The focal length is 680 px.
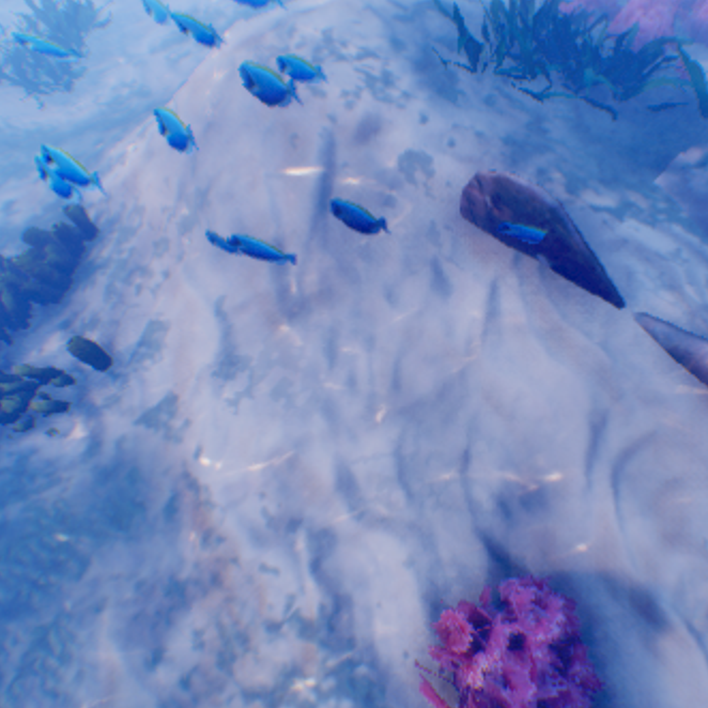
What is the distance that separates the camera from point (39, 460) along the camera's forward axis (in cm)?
749

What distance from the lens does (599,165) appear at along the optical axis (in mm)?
7219

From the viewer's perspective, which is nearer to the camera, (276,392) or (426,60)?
(276,392)

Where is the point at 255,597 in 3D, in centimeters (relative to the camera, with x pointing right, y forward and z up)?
(-76, 579, -200)

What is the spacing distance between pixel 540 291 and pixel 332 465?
252 centimetres

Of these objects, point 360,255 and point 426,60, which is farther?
point 426,60

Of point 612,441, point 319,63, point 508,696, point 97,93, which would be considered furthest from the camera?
point 97,93

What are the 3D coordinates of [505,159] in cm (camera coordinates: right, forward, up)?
(166, 717, 208)

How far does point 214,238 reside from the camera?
7.67 metres

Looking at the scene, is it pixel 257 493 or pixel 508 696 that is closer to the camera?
pixel 508 696

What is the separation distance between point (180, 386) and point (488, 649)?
4135mm

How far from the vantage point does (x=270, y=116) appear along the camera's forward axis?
786cm

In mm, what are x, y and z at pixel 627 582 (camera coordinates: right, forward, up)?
(2173, 5103, -1814)

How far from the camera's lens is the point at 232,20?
14.1 metres

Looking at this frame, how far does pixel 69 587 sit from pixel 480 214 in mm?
5027

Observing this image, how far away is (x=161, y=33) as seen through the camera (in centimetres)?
1495

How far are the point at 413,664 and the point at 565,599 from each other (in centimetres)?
125

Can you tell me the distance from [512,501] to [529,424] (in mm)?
691

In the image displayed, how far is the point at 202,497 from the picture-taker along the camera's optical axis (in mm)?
6533

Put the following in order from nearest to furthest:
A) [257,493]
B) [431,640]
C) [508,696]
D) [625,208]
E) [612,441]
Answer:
[508,696] < [431,640] < [612,441] < [257,493] < [625,208]

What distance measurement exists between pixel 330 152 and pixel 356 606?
4656 millimetres

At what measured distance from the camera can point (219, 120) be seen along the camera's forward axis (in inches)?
324

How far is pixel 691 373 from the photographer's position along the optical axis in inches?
229
